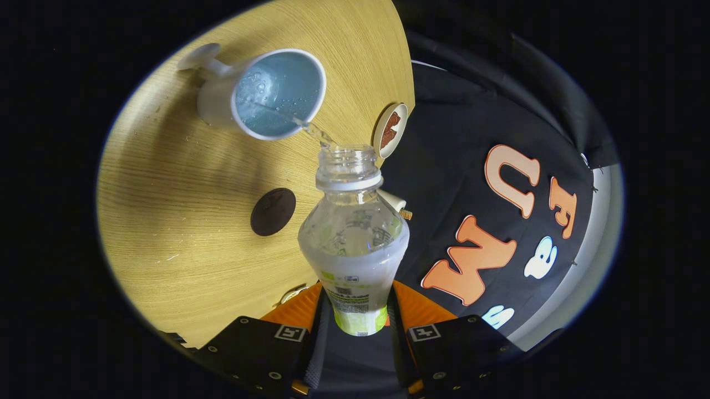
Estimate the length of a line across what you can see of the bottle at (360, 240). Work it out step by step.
Real span ≈ 5.5 cm
Opposite edges: (301, 225), (404, 251)
Apparent span = √((404 - 301)² + (251 - 225)²) = 106 px
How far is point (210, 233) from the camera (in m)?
0.19
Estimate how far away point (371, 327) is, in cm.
13.2
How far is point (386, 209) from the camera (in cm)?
9.3
